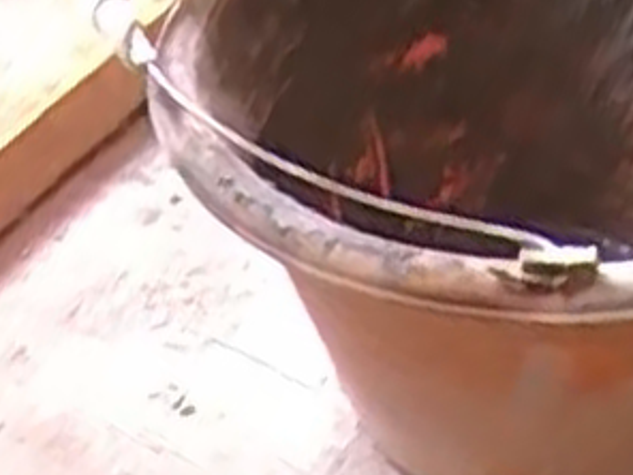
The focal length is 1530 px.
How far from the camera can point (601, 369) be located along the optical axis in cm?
49.7

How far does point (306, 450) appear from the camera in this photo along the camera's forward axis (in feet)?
2.027

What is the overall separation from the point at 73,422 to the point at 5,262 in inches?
4.06

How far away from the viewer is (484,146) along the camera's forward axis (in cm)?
65.5

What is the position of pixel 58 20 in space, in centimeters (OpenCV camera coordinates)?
(-13.1, -11.0, 80.9)

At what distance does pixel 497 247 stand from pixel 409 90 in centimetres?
20.6

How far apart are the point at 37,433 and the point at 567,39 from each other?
268mm

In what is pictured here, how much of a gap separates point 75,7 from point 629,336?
0.436m

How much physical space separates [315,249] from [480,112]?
0.209 meters

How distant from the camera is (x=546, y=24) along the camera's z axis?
62.4cm

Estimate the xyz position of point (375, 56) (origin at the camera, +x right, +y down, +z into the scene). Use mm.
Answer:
(24, -74, 637)

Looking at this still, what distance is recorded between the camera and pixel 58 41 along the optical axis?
0.768 metres

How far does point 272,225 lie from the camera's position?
46.7 cm

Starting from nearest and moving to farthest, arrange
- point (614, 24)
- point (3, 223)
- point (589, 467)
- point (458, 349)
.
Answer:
point (458, 349) < point (589, 467) < point (614, 24) < point (3, 223)

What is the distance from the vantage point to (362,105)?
652mm

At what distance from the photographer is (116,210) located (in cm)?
73.2

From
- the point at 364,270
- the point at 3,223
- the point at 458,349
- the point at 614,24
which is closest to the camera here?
the point at 364,270

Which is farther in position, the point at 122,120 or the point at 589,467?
the point at 122,120

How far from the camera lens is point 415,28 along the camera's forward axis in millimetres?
627

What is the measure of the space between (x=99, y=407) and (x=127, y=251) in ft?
0.317

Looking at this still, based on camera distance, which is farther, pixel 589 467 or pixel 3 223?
pixel 3 223

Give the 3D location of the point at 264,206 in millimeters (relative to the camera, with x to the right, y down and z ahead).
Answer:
(-16, -9, 469)

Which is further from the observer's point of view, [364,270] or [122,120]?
[122,120]
